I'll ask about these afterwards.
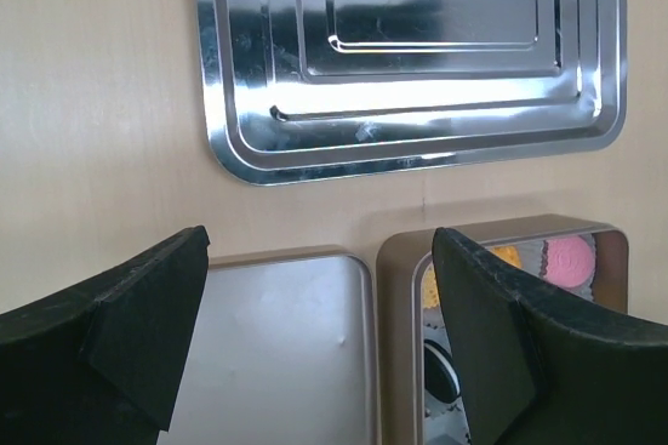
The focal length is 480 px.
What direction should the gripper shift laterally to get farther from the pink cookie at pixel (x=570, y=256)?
left
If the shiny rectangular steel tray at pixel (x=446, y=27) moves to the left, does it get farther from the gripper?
no
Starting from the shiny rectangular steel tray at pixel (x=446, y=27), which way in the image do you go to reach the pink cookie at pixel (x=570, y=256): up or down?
down
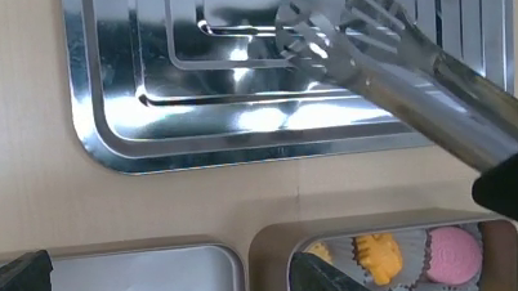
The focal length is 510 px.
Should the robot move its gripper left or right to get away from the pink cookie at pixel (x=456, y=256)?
left
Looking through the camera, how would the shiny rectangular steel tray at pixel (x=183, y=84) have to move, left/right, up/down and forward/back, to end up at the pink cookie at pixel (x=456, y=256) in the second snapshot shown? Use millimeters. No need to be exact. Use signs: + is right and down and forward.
[202, 115, 52]
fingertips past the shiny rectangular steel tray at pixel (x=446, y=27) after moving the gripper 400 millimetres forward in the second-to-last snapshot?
yes
